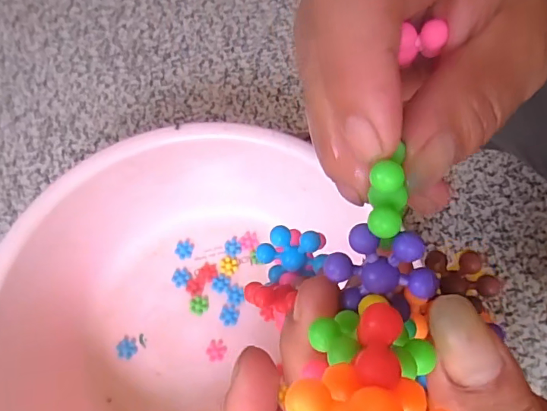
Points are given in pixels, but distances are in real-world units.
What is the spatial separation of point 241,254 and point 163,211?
13.0cm

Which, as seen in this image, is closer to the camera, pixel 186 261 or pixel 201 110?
pixel 186 261

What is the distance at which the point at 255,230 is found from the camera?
70.5 centimetres

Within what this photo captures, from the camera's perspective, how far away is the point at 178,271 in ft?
2.229

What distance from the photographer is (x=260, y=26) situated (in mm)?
830

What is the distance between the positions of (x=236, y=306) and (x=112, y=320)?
0.174 m

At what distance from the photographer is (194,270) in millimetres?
682

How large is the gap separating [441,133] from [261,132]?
46.7 cm

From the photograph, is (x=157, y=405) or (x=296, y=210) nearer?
(x=157, y=405)

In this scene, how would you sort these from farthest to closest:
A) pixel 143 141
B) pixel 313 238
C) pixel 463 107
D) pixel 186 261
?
pixel 186 261 > pixel 143 141 > pixel 313 238 > pixel 463 107

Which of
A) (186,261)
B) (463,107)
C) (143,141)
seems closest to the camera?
(463,107)

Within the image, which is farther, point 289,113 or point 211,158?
point 289,113

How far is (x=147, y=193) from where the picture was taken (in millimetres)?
625

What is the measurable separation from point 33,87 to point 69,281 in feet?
1.242

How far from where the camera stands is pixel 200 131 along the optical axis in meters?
0.566

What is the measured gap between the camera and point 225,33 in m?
0.827

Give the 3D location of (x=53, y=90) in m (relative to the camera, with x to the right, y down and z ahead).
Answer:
(-0.375, -0.196, 0.789)

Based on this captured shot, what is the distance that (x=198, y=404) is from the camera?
0.632m

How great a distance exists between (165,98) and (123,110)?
7.2 cm

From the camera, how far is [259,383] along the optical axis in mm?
119

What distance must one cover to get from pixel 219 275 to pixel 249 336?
0.096 metres

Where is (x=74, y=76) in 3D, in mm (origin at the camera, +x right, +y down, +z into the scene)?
(-345, -223, 800)

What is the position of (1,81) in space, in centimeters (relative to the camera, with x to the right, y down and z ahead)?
(-46.8, -21.4, 79.9)
